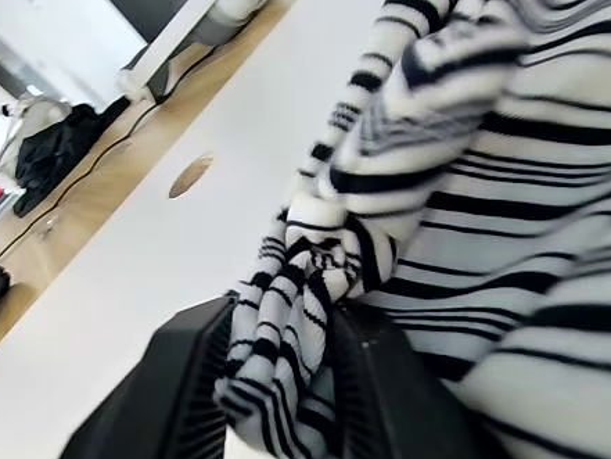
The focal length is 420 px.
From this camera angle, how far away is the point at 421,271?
94mm

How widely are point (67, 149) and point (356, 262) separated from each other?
114.1 cm

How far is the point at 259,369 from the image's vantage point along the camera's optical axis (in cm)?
7.4

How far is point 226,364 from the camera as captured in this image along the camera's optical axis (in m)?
0.07

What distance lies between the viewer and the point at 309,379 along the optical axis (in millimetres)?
80

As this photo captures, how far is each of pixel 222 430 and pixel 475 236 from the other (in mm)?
66

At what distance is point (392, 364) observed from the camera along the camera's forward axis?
0.07 meters

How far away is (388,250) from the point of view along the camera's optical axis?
0.311 feet

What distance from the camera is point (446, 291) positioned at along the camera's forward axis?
8.9 centimetres

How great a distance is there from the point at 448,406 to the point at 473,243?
42 mm

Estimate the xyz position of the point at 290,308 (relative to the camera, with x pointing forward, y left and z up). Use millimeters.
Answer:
(84, 3, -16)

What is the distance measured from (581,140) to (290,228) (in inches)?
2.52

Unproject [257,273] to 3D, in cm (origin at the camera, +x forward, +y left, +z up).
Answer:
(9.0, 1.1, -1.0)

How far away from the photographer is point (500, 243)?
0.09 meters

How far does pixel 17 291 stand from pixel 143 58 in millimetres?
374

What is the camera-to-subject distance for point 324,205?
0.304 feet

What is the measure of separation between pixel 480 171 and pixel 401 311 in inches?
1.43

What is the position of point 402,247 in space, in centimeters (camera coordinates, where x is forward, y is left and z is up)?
(9.7, -2.2, -0.4)
